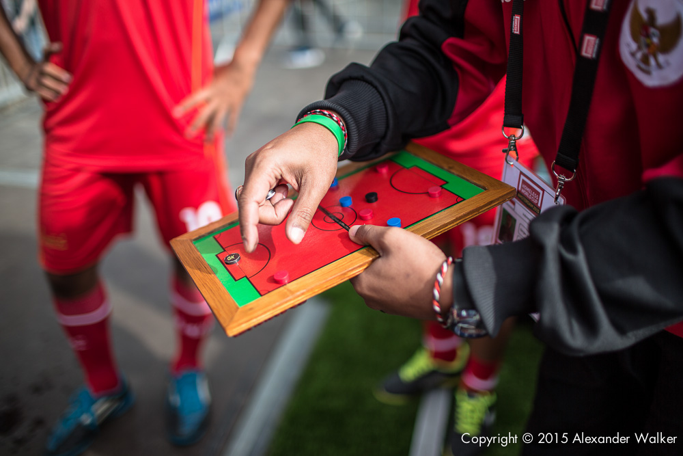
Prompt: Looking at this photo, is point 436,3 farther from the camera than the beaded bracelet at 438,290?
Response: yes

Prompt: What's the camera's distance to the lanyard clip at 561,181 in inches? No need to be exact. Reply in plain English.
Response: Depth: 28 inches.

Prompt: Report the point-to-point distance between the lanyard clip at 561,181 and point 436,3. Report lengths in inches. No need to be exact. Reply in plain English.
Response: ~12 inches

